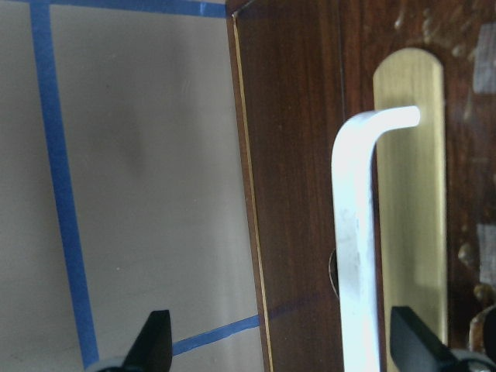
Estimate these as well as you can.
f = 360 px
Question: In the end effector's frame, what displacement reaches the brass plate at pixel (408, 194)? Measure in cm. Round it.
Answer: Shift 5 centimetres to the right, 6 centimetres up and 1 centimetre back.

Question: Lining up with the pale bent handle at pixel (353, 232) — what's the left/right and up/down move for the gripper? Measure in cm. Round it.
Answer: Roughly 2 centimetres to the right and 4 centimetres up.

